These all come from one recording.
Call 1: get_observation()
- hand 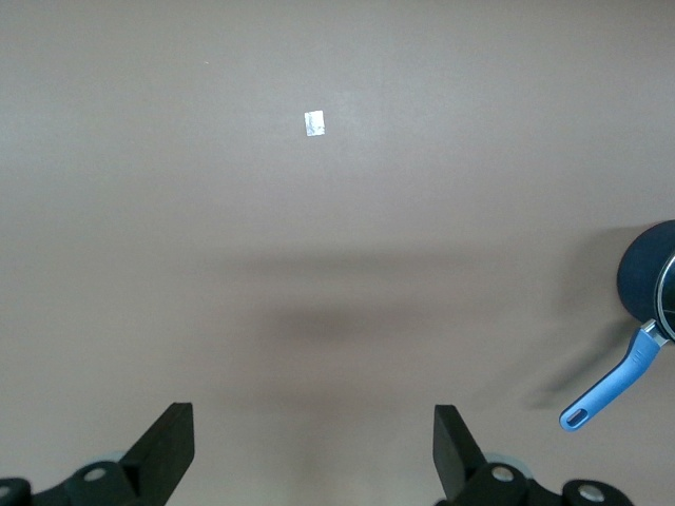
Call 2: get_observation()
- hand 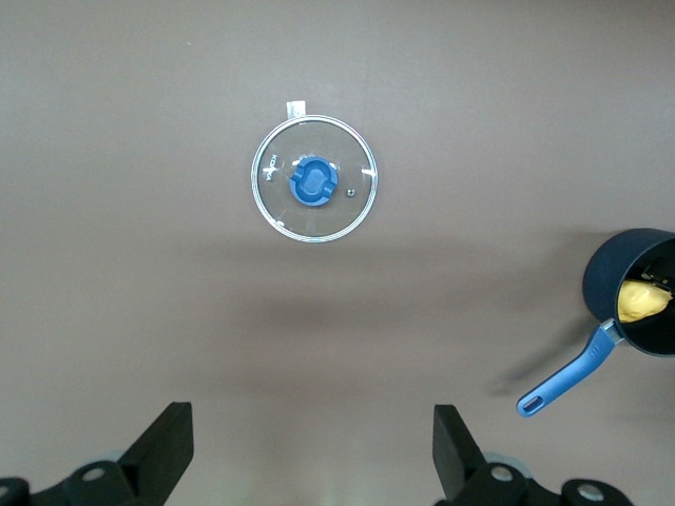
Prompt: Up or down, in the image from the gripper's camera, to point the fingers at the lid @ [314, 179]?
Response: Up

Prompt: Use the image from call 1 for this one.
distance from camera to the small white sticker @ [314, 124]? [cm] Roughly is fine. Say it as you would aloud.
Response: Fifty-four centimetres

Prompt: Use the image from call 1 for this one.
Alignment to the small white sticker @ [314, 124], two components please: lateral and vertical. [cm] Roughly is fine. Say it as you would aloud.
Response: Left: two centimetres and up: twenty centimetres

